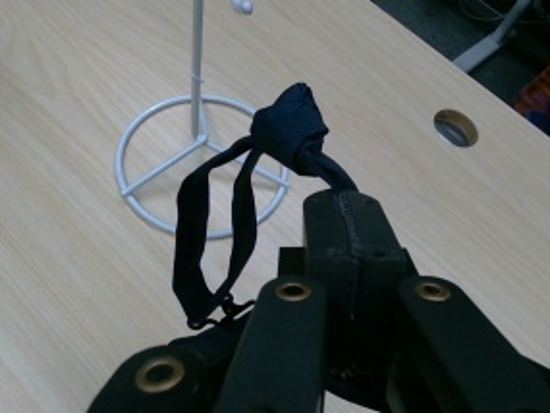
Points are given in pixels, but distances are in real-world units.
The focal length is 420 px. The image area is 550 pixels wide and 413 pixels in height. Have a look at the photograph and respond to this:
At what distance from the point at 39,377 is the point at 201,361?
0.24 meters

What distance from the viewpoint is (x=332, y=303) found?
0.276 feet

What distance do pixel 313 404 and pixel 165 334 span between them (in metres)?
0.24

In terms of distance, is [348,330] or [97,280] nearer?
[348,330]

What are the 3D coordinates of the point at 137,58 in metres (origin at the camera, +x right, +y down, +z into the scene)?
(-0.123, -0.134, 0.384)

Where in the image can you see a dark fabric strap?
(215, 219)

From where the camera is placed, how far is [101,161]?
329 mm

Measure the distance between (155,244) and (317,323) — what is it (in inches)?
10.04

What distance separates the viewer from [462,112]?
1.404 feet

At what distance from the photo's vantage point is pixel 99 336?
0.27 meters

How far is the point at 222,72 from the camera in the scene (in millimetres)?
393

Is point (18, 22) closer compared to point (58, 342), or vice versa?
point (58, 342)

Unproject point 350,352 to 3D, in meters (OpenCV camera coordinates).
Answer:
(0.015, 0.029, 0.084)

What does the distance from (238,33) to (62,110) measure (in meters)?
0.18

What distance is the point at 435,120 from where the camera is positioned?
42.5 cm

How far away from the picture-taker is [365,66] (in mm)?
432

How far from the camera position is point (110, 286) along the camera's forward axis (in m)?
0.28

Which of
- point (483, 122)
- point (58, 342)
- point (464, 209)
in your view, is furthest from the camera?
point (483, 122)
